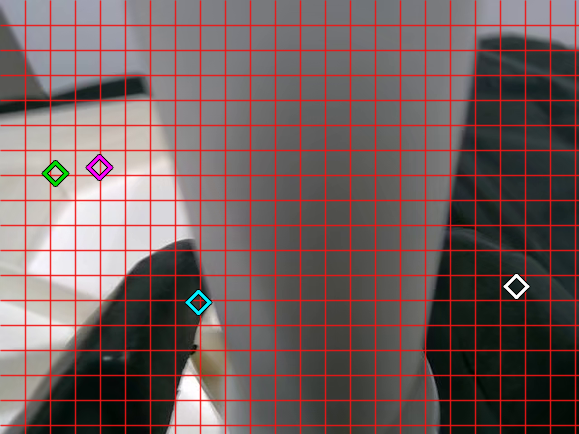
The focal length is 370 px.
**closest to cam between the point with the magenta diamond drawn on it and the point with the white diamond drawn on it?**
The point with the white diamond drawn on it

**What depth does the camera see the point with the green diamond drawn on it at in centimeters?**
Approx. 25.3 cm

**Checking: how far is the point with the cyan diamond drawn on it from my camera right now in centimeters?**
Approx. 7.1 cm

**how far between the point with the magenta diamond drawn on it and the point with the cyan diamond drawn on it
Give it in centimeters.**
Approx. 23.5 cm

